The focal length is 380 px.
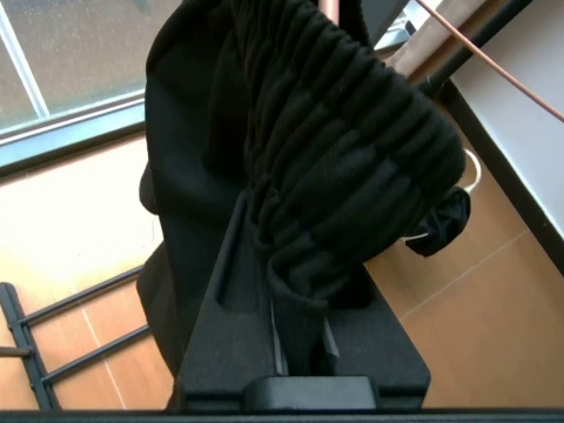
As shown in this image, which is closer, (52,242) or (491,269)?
(52,242)

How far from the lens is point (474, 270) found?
59.60 inches

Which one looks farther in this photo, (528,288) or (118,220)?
(528,288)

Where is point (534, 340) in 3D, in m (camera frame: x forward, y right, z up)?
(1.497, 0.938, -0.482)

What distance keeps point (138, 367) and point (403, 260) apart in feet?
3.130

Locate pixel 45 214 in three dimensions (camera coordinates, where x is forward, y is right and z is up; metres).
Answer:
(1.075, -0.699, -0.008)

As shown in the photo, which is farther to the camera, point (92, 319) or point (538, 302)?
point (538, 302)

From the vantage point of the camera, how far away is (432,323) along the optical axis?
1369mm

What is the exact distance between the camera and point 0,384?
91.7 cm

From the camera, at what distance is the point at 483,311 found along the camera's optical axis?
4.811 feet

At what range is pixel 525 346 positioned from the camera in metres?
1.478

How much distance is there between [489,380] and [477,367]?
6.0 cm

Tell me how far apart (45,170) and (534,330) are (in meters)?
1.820

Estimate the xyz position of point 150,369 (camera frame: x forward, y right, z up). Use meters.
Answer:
(1.037, -0.365, -0.440)

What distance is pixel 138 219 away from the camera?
1.150m

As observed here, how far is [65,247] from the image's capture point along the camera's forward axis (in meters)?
1.062

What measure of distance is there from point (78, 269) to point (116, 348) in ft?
0.818

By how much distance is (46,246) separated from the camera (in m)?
1.047

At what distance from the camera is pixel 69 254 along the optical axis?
1.059m

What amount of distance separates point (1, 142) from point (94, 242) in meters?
0.416

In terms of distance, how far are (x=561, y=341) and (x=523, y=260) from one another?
32.2 centimetres
